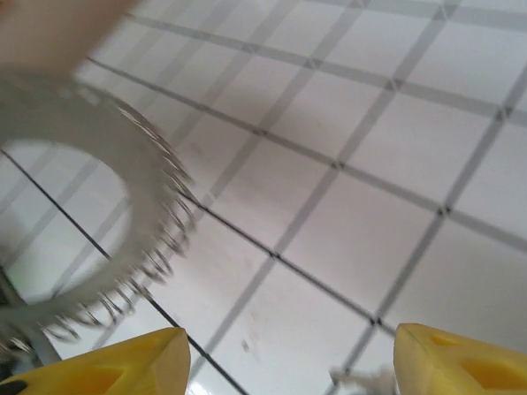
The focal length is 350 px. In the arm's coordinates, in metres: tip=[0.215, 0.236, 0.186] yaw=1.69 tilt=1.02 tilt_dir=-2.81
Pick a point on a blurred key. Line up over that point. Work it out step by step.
Blurred key: pixel (371, 392)
Going straight down, the gripper lands at: (375, 385)
Offset right in the picture ~ -0.002 m
Offset up in the picture ~ -0.004 m
Picture right, in the arm's axes = (cos(yaw), sin(yaw)) = (cos(1.69), sin(1.69)) = (-0.119, 0.993)
Picture up, in the arm's axes = (-sin(yaw), cos(yaw)) = (-0.993, -0.119)
Move = offset right * picture right + offset up * picture up = -0.002 * (-0.119, 0.993) + (-0.004) * (-0.993, -0.119) = (0.004, -0.002) m
New position = tip + move = (0.215, 0.236) + (0.004, -0.002) = (0.219, 0.234) m
Length of the move = sqrt(0.004**2 + (-0.002)**2) = 0.004 m
Lined up before moving (within 0.02 m)? 0.004 < 0.02, so yes
